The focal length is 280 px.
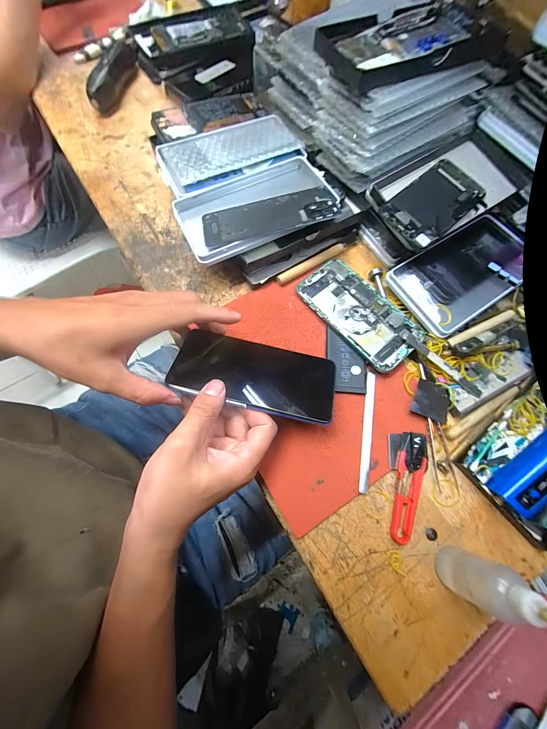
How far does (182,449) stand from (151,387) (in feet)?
0.223

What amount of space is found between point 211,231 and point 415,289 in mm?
249

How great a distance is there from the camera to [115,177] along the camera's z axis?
1.292ft

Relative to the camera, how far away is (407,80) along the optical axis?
27.7 centimetres

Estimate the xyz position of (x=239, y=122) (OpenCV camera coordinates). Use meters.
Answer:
(-0.047, -0.341, 0.389)

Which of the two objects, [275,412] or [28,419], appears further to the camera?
[28,419]

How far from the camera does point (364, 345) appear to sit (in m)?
0.316

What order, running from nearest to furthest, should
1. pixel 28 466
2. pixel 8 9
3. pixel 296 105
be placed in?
1. pixel 28 466
2. pixel 296 105
3. pixel 8 9

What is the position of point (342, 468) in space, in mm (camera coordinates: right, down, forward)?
(70, 106, 280)

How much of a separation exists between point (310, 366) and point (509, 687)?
1.155 feet

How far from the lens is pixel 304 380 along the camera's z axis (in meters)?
0.279

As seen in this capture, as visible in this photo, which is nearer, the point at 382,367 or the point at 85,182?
the point at 382,367

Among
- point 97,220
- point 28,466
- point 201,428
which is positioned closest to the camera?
point 201,428

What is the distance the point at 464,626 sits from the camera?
0.243 meters

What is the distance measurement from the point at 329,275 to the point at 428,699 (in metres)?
0.442

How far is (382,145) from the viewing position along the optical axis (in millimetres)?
309

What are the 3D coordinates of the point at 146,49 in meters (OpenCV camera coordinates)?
(-0.210, -0.521, 0.457)

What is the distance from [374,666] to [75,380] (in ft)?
1.132

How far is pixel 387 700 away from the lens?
0.749ft

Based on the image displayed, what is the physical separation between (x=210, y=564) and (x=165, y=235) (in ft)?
1.490

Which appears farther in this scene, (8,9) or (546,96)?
(8,9)

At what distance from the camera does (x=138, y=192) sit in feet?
1.283

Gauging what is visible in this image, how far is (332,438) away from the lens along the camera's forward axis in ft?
0.954
